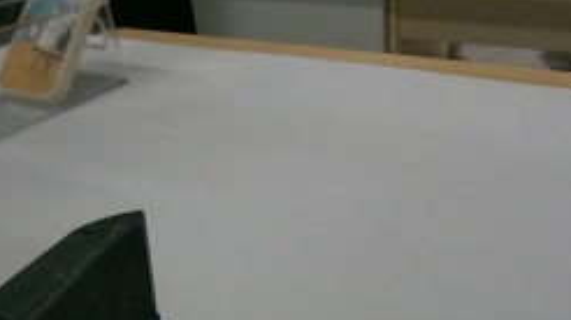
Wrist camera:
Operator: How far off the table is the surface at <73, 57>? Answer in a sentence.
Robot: Measured up from the table, the surface at <73, 57> is at 3.9 cm.
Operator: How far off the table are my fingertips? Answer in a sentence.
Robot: The fingertips are 8.8 cm off the table.
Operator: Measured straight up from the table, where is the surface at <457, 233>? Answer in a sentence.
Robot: The surface at <457, 233> is 0.0 cm above the table.
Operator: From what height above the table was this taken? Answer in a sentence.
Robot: The lens's height over the table is 15.7 cm.
